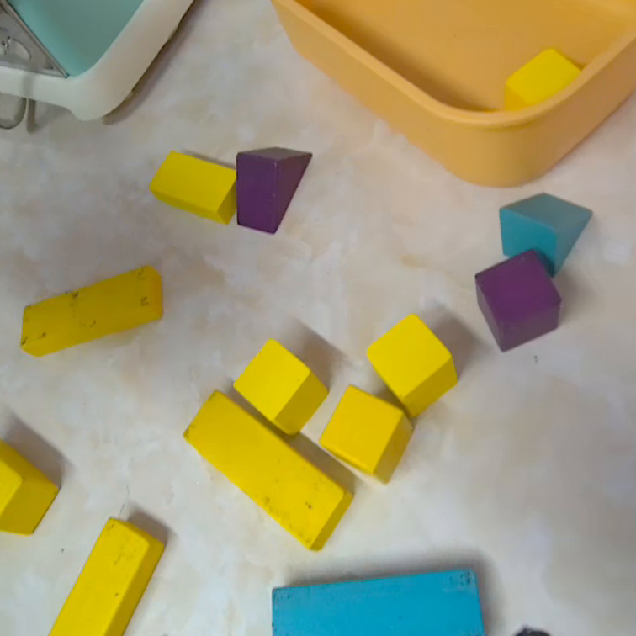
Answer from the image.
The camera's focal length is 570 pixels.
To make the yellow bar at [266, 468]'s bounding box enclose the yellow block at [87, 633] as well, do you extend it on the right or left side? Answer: Left.
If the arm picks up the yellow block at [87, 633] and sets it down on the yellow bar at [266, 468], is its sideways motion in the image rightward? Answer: Yes.
